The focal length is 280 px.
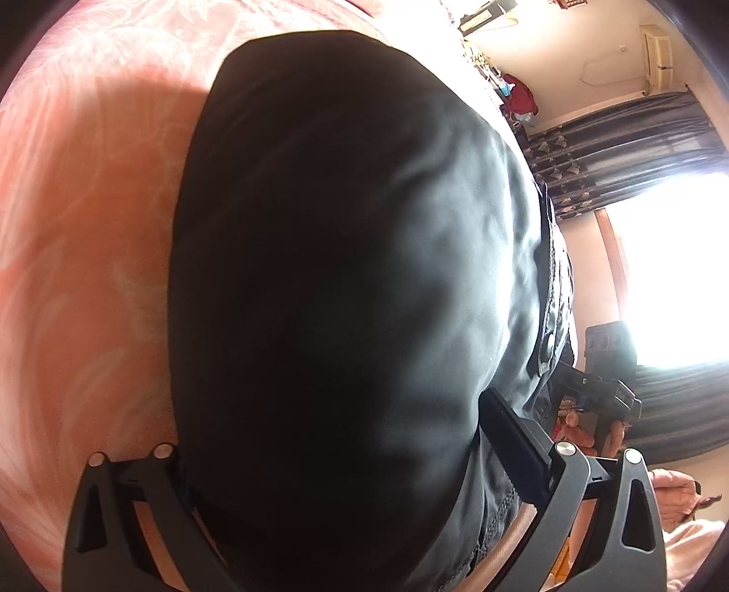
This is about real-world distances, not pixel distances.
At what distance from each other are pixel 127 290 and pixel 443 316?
0.336 ft

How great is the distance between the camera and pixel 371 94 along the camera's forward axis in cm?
6.0

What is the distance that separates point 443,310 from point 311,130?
0.056 m

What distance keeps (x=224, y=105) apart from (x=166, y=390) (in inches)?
3.92

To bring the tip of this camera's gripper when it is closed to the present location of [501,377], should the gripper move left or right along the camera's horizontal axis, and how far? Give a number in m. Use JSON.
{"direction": "right", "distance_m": 0.063}

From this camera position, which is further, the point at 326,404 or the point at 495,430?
the point at 495,430

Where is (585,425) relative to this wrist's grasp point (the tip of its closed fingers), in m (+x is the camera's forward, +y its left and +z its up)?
(0.087, -0.246, -0.094)

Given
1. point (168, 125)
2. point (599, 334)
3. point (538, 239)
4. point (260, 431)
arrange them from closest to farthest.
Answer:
point (260, 431) < point (168, 125) < point (538, 239) < point (599, 334)

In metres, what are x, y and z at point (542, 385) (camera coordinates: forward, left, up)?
(0.162, -0.126, -0.054)

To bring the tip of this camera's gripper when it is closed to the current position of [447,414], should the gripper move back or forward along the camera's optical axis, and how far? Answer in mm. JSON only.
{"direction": "back", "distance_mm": 62}

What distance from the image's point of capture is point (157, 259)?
8.1cm

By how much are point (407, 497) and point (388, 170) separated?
83mm

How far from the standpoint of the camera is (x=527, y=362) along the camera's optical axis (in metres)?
0.128

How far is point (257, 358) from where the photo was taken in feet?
0.185

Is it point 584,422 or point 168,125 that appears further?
point 584,422

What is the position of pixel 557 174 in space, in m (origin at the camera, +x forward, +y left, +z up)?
(1.934, -1.809, 1.263)

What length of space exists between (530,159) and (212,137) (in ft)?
9.942

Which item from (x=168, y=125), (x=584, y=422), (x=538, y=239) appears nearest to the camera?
(x=168, y=125)

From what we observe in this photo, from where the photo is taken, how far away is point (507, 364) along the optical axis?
116mm

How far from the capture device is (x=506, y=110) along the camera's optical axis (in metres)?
1.535

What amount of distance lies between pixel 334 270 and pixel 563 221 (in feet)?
9.196

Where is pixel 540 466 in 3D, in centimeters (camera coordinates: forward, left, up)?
(5.9, -5.1, -4.5)

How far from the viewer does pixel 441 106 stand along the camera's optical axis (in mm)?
70

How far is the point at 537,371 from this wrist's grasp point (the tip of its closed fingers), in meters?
0.101

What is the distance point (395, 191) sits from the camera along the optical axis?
6.1 centimetres

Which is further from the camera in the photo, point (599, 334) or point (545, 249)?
point (599, 334)

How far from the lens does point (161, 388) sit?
0.249ft
